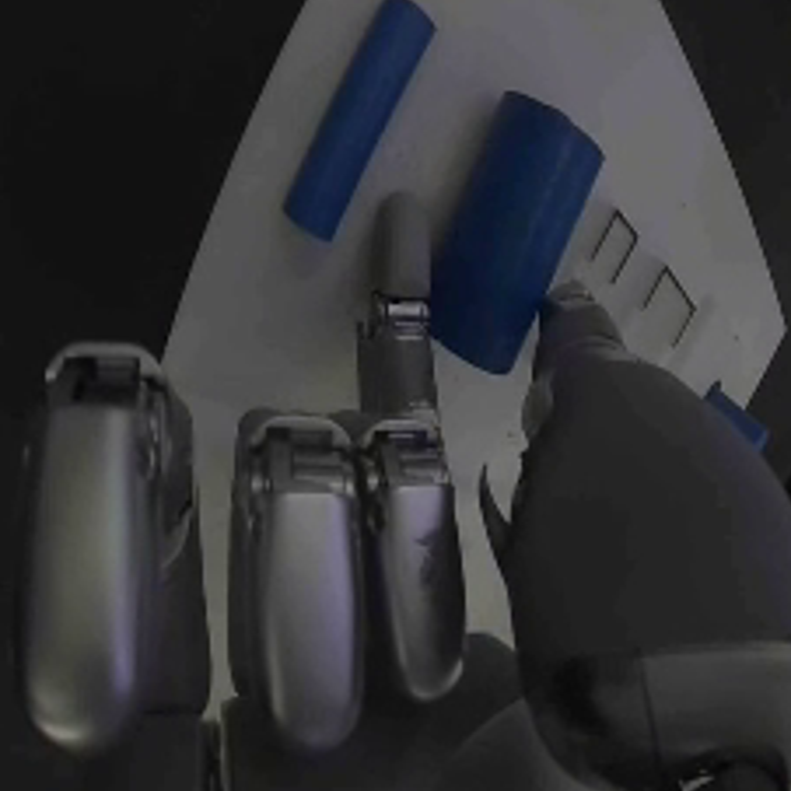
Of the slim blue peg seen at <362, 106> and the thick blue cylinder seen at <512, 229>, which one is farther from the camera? the thick blue cylinder
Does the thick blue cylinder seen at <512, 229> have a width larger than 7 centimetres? nope
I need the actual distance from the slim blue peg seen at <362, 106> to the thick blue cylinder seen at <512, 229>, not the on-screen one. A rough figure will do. approximately 0.05 metres
